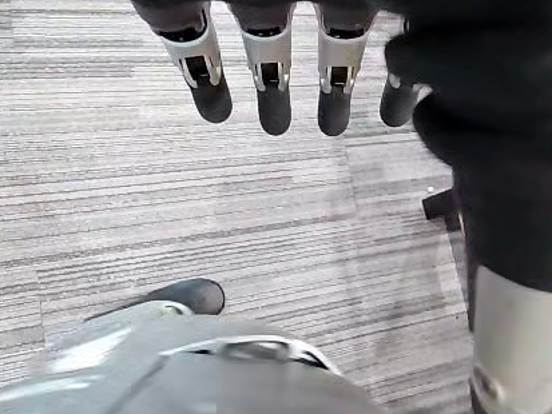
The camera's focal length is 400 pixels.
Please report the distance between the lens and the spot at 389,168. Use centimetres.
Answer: 71.5 centimetres
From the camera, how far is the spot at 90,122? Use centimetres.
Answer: 64.3 centimetres
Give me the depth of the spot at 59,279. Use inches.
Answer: 22.9 inches
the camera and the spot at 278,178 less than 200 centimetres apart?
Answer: yes
